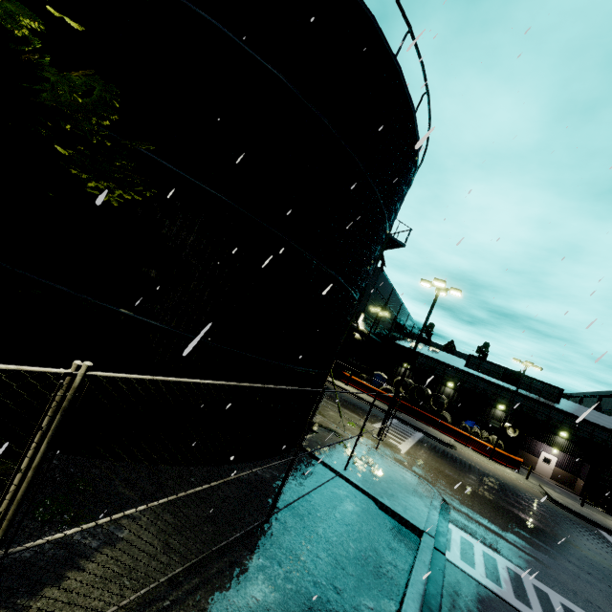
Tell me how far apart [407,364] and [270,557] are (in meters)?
14.5

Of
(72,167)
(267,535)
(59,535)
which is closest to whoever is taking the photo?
(59,535)

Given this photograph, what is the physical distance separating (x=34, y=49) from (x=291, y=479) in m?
10.3

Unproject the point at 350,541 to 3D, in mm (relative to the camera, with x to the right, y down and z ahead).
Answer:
(1078, 5717, 7422)

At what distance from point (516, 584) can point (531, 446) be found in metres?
35.6

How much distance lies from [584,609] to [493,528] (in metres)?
3.38

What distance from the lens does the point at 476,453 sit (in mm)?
29625

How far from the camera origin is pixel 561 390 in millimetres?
37500

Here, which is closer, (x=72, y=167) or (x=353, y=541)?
(x=72, y=167)

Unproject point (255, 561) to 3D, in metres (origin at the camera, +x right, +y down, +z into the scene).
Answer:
(-0.90, 4.59, 5.49)

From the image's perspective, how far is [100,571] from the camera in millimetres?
4188

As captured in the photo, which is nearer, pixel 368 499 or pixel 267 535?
pixel 267 535

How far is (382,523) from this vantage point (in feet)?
30.1

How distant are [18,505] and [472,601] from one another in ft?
31.8

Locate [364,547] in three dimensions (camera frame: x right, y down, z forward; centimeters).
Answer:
(146, 601, 762)

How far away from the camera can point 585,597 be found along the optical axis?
33.4ft

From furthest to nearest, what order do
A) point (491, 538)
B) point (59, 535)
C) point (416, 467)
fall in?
point (416, 467) > point (491, 538) > point (59, 535)

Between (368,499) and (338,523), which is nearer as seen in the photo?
(338,523)

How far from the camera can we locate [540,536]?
1421 cm

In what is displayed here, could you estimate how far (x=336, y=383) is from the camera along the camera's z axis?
32.8 metres

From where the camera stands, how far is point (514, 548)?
11.6 m

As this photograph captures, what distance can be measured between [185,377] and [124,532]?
291cm

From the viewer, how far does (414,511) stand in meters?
10.2
